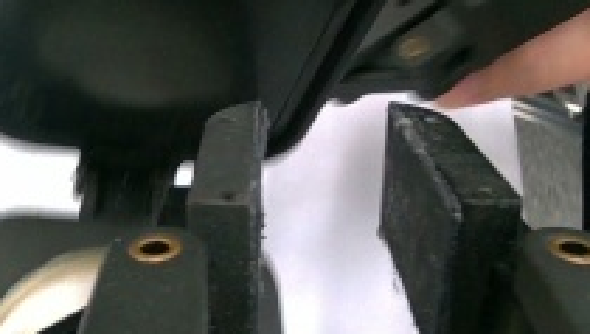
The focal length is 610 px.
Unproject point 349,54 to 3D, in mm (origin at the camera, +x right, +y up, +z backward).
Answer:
(10, 22, -118)

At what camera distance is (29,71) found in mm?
112

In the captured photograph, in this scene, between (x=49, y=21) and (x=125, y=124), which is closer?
(x=49, y=21)

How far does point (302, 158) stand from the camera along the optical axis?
0.27m

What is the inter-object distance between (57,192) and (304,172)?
103 millimetres

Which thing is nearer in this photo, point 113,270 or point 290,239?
point 113,270

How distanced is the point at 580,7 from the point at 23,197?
188 mm

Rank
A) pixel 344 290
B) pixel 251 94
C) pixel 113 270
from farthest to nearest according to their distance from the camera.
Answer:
1. pixel 344 290
2. pixel 251 94
3. pixel 113 270

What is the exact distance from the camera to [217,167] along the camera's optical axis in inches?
3.15

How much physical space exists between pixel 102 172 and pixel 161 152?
15mm

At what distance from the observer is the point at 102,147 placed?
133 mm

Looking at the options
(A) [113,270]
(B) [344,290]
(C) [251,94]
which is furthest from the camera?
(B) [344,290]

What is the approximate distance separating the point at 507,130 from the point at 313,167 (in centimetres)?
12.0

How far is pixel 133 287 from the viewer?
0.200 feet

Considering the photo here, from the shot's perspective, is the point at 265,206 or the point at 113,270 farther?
the point at 265,206

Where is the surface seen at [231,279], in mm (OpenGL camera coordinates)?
(-8, -14, -75)

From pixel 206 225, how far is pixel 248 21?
5.0 cm

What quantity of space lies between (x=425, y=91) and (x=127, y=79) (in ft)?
0.24

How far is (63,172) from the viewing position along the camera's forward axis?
227mm

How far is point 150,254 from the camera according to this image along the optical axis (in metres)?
0.07

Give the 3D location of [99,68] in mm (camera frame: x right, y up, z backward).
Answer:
(-38, 19, -114)

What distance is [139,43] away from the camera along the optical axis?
0.11 m

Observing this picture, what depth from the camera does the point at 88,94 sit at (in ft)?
0.39
